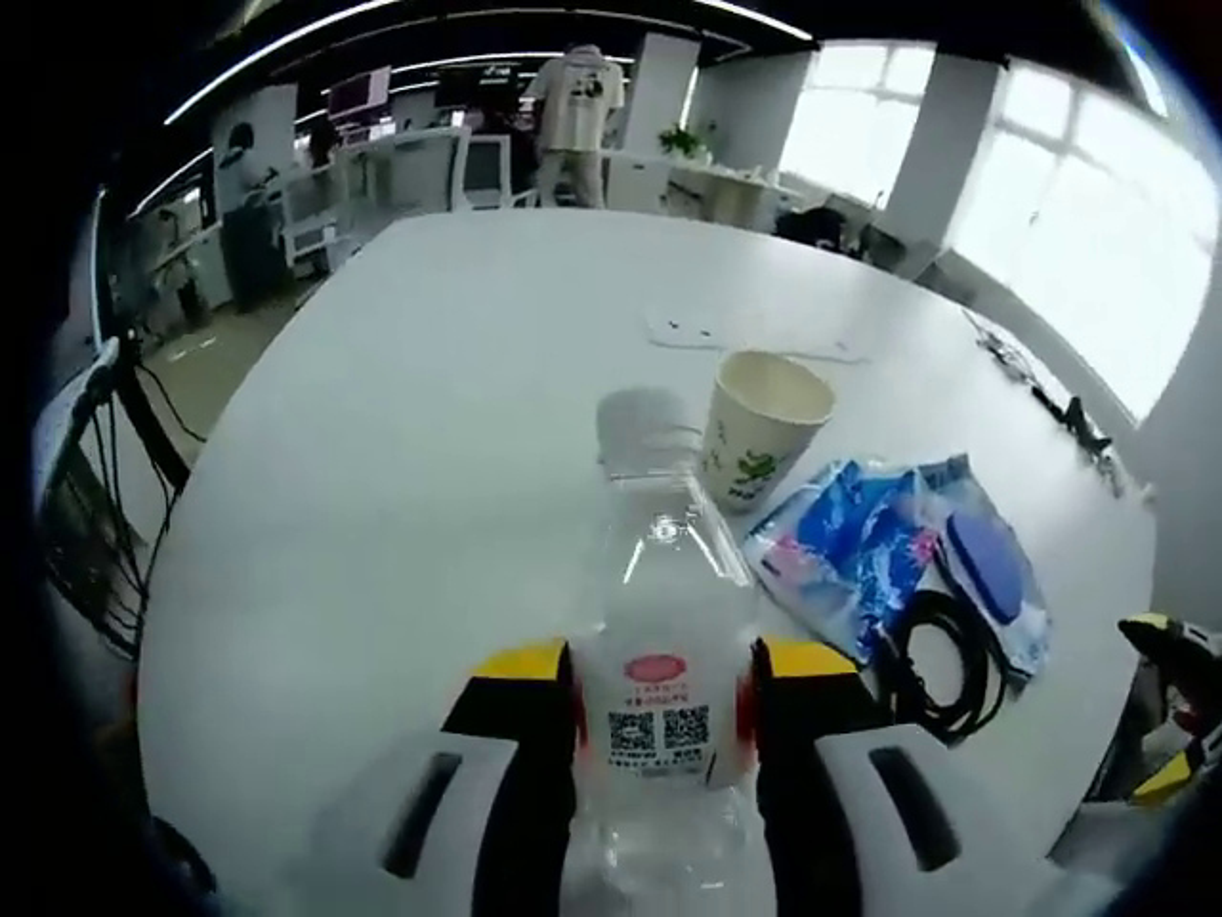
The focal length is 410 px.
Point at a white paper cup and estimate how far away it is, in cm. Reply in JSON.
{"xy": [749, 415], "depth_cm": 19.6}
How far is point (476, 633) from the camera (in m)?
0.172
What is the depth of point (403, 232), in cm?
55.9
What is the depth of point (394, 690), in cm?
14.1
